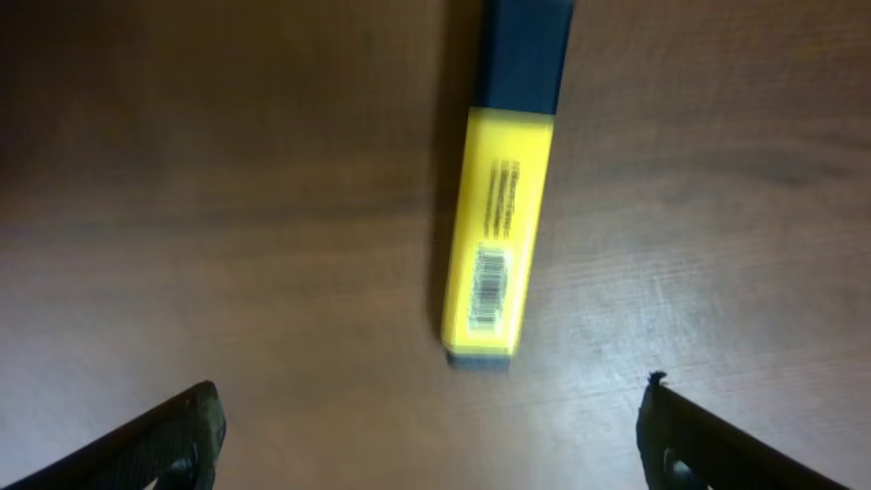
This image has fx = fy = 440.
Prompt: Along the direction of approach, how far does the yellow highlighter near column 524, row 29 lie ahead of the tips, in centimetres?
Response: Roughly 5.9 cm.

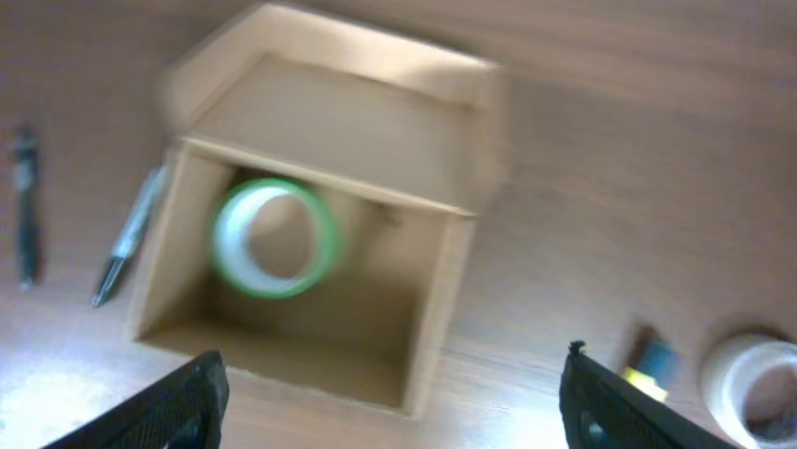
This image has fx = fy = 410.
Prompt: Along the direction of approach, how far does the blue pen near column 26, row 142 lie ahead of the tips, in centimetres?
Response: Roughly 28.4 cm.

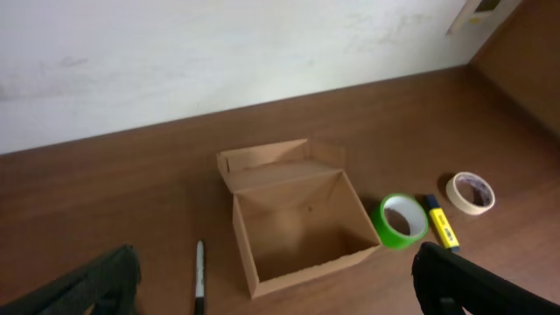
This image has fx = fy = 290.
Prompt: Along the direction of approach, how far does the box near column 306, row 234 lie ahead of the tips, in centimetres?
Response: Roughly 33.0 cm.

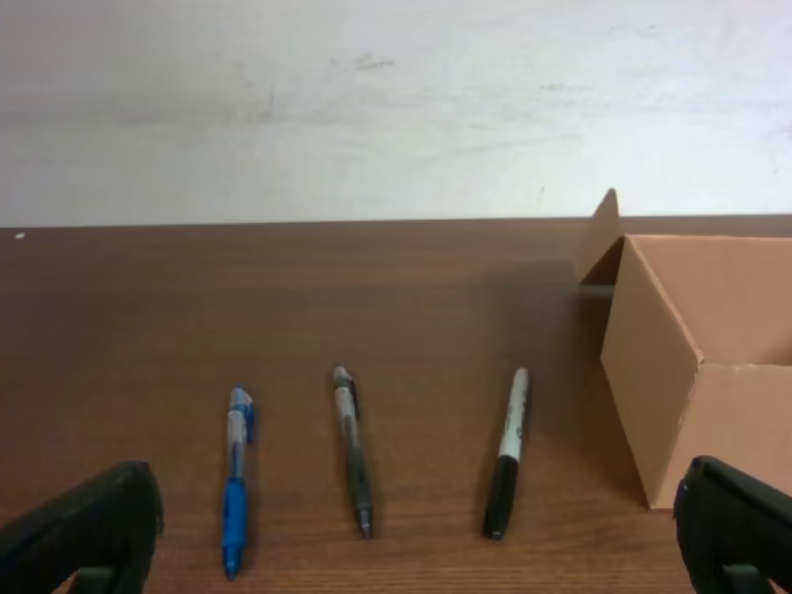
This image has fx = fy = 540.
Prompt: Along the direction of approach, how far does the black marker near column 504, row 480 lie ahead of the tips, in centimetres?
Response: Roughly 15.1 cm.

